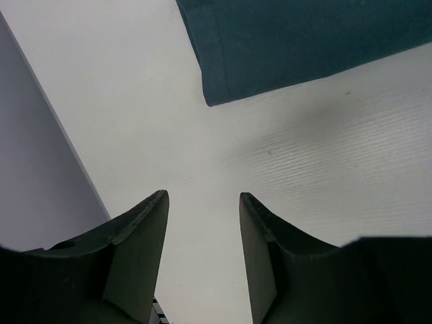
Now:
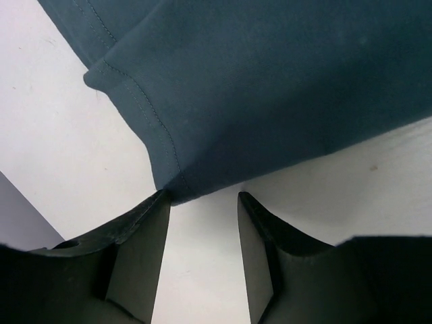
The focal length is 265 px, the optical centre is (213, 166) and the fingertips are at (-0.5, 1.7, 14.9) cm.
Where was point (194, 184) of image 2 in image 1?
[233, 87]
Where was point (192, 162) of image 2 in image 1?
[235, 71]
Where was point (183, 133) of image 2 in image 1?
[234, 51]
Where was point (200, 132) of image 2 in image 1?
[245, 51]
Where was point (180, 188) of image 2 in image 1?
[222, 90]
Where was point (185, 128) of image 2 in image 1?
[237, 48]
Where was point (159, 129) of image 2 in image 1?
[217, 46]
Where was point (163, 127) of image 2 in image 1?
[221, 45]
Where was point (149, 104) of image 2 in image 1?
[216, 26]
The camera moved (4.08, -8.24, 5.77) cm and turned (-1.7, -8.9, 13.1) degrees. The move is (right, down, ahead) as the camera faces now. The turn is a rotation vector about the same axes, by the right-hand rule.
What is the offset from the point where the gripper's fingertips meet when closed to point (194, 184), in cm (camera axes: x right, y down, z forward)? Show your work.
Same point in image 1: (233, 87)
Lens distortion: small
Corrected for the turn = (233, 87) rotated by (1.7, 8.9, -13.1) degrees = (255, 70)
Parallax in y = 70 - 184 = -114 px
Pixels from centre = 70 - 166 = -96 px
Depth = (focal length × move down - pixels from centre × move ahead) / parallax = (265 × (-8.24) - (-96) × 5.77) / (-114) = (-2183.6 - (-553.92)) / (-114) = -1629.68 / (-114) = 14.3 cm
Right of the camera = (x - centre x) × depth / focal length = (194 - 213) × 14.3 / 265 = -1.0 cm
Down from the camera = (y - centre y) × depth / focal length = (184 - 166) × 14.3 / 265 = 1.0 cm
Offset = (right, down, depth) - fingertips = (-1.0, 1.0, 14.3) - (-0.5, 1.7, 14.9) = (-0.5, -0.7, -0.6) cm
Between the fingers? yes
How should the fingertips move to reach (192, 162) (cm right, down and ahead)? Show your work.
Same point in image 1: (235, 71)
Lens distortion: small
Corrected for the turn = (235, 71) rotated by (1.7, 8.9, -13.1) degrees = (253, 53)
Parallax in y = 53 - 162 = -109 px
Pixels from centre = 53 - 166 = -113 px
Depth = (focal length × move down - pixels from centre × move ahead) / parallax = (265 × (-8.24) - (-113) × 5.77) / (-109) = (-2183.6 - (-652.01)) / (-109) = -1531.59 / (-109) = 14.1 cm
Right of the camera = (x - centre x) × depth / focal length = (192 - 213) × 14.1 / 265 = -1.1 cm
Down from the camera = (y - centre y) × depth / focal length = (162 - 166) × 14.1 / 265 = -0.2 cm
Offset = (right, down, depth) - fingertips = (-1.1, -0.2, 14.1) - (-0.5, 1.7, 14.9) = (-0.6, -1.9, -0.8) cm
Between the fingers? no
